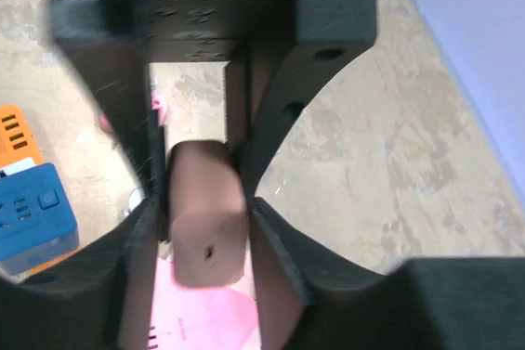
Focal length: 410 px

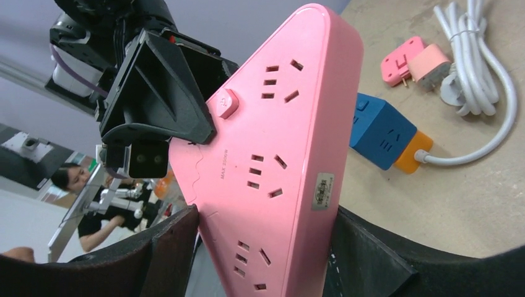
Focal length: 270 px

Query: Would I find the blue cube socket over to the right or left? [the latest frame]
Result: Right.
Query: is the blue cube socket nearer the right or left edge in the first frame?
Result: Left.
